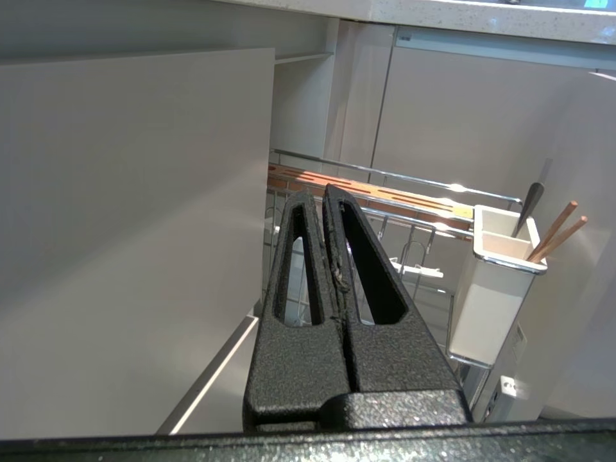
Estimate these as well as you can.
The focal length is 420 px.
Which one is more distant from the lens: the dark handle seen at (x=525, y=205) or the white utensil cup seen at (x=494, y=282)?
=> The dark handle
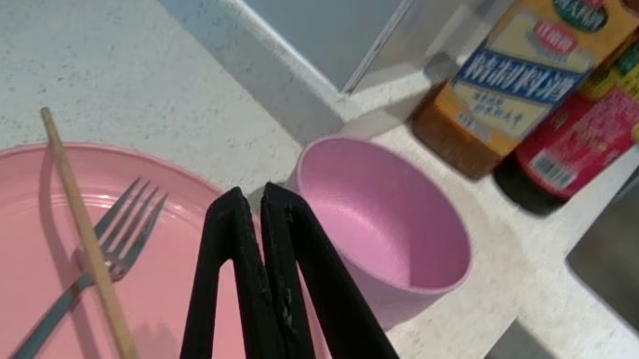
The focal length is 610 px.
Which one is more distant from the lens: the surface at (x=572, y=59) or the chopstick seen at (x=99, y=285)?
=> The surface at (x=572, y=59)
